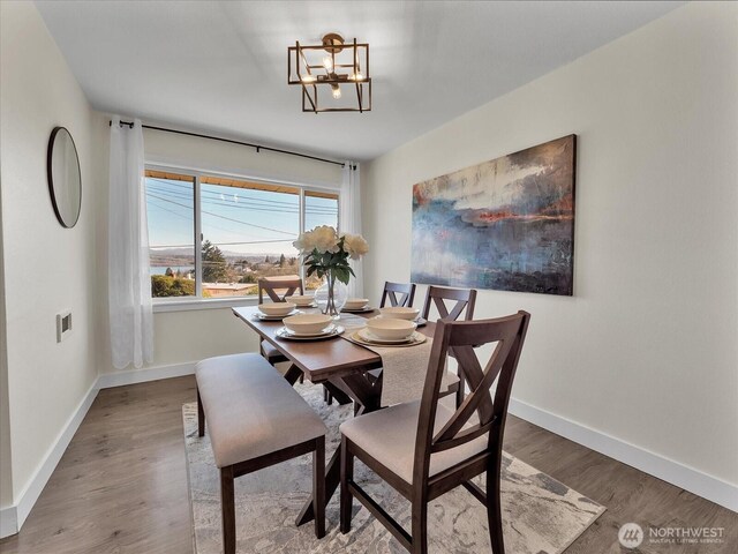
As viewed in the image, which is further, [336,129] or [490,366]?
[336,129]

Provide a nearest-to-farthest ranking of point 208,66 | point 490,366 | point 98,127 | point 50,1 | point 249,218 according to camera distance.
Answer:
point 490,366 → point 50,1 → point 208,66 → point 98,127 → point 249,218

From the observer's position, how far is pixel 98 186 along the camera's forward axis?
2.78 meters

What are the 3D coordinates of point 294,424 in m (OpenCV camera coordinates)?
(-0.29, 0.57, 1.28)

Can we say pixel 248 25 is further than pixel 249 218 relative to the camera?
No

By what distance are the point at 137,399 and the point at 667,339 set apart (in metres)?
3.56

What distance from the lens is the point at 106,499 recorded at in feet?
5.04

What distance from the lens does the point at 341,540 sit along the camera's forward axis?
4.26 ft

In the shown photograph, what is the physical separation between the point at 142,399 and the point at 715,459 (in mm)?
3598

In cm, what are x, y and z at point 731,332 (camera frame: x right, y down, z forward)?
(164, 25, 149)

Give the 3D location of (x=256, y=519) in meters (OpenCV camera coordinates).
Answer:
(-0.48, 1.04, 1.41)

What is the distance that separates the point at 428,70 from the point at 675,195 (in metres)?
1.55

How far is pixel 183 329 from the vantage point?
3188 mm

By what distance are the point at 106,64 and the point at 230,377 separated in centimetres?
213

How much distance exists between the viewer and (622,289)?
1831mm

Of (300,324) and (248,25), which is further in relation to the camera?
(248,25)

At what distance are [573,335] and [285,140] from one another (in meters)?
3.06

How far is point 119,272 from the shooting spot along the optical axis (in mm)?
2777

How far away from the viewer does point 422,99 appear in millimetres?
2512

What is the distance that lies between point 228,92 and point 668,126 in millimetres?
2719

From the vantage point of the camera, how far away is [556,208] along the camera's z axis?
2.09 metres

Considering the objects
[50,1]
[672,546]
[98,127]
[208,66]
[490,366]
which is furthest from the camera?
[98,127]

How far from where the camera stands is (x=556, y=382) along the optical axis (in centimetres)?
215
